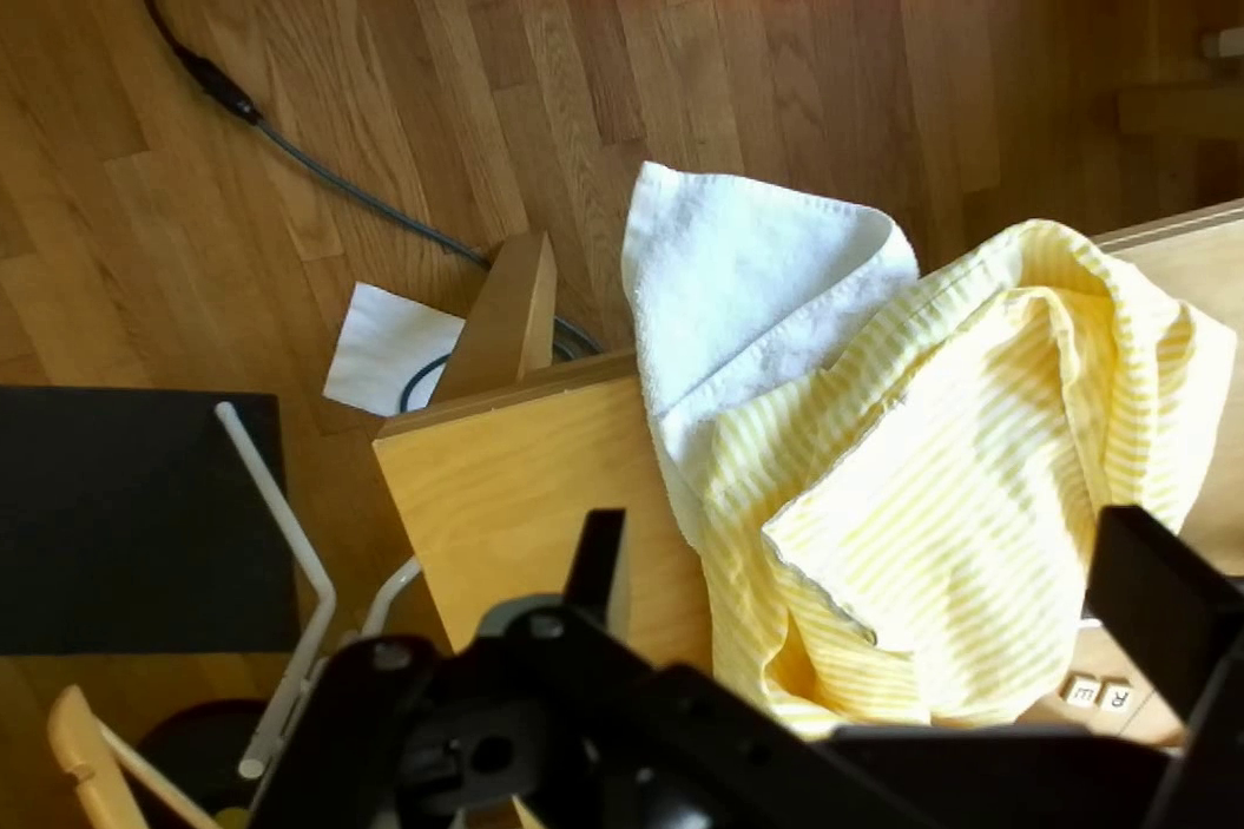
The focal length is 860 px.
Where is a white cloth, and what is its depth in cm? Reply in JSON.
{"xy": [400, 331], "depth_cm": 111.2}
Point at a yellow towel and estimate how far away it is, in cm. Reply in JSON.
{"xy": [1013, 405], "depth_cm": 42.6}
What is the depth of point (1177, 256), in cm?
44.1
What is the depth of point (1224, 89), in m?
0.98
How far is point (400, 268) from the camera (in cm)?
108.7
